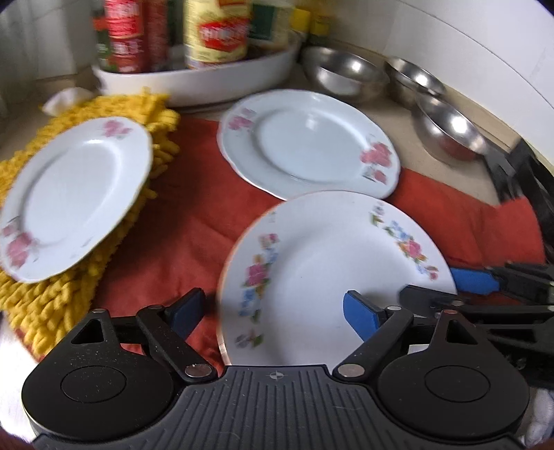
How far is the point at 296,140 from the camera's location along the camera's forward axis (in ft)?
0.782

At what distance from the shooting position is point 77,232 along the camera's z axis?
0.147 metres

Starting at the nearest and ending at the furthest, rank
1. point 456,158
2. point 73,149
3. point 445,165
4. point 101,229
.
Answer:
point 101,229 < point 73,149 < point 456,158 < point 445,165

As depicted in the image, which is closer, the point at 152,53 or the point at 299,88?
the point at 152,53

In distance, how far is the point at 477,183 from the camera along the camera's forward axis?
10.64 inches

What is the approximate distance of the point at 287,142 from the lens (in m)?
0.234

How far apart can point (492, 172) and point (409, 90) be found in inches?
7.17

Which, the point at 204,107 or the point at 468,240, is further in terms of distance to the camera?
the point at 204,107

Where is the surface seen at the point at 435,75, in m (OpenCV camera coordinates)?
(0.293, -0.291, 0.345)

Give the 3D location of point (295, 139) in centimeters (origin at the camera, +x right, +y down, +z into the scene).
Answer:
(1.9, -9.0, 23.8)

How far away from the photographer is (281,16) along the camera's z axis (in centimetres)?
20.7

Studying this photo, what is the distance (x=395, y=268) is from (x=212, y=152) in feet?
0.588

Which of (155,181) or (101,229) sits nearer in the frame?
(101,229)

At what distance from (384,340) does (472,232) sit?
0.740ft

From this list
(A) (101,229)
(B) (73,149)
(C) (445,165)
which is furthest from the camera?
(C) (445,165)

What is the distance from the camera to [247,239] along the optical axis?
0.157m

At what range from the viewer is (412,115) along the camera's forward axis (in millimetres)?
266

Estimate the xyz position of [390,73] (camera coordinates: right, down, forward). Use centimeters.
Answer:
(16.9, -23.6, 30.3)

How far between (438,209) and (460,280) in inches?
3.43

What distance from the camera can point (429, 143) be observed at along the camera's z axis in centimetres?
25.0

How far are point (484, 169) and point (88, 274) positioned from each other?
1.608ft

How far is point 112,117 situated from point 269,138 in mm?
160

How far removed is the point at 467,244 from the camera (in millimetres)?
206
